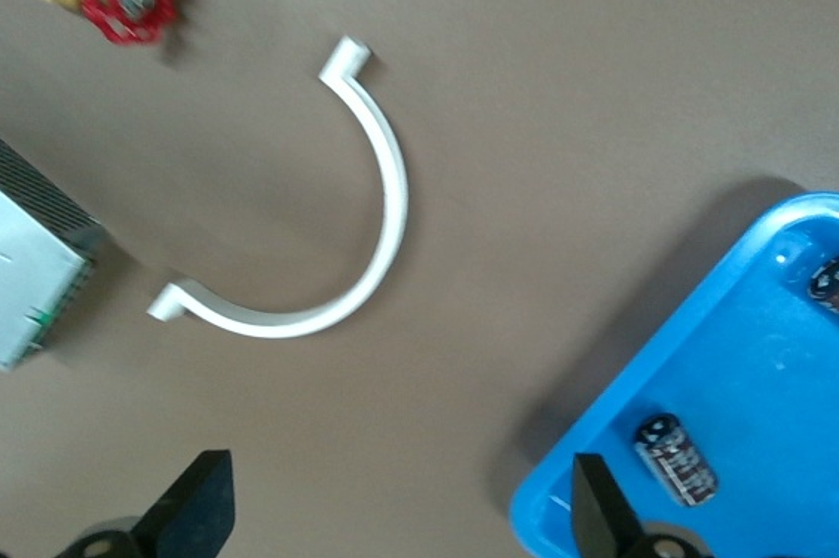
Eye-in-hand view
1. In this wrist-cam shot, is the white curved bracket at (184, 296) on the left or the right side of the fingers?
left
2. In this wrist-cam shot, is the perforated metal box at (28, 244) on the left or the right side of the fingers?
left
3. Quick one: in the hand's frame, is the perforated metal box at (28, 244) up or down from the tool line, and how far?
up: 6.1 cm
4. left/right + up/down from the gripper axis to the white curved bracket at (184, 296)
left: 13.7 cm, then up: 3.0 cm
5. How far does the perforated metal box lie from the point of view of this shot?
32.0 cm
